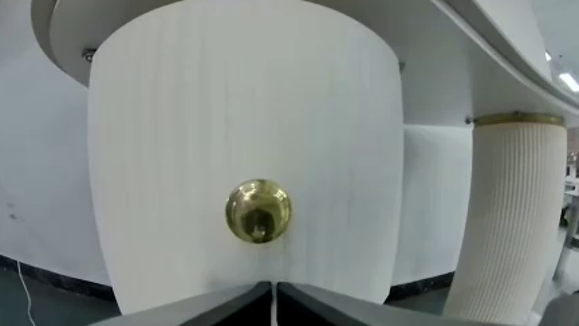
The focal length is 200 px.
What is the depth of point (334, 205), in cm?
11.9
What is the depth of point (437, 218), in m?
0.74
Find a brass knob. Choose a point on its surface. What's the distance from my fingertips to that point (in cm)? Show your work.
Where the fingertips would meet: at (296, 279), depth: about 11.0 cm
Brass knob: at (258, 205), depth: about 10.8 cm
Ahead = object depth - fingertip depth = 10.8 - 11.0 = -0.2 cm
Right of the fingertips: about -2.1 cm
Down from the fingertips: about -4.3 cm
Straight-line distance = sqrt(ahead^2 + right^2 + down^2) = sqrt((-0.2)^2 + (-2.1)^2 + (-4.3)^2) = 4.8 cm
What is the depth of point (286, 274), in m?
0.12
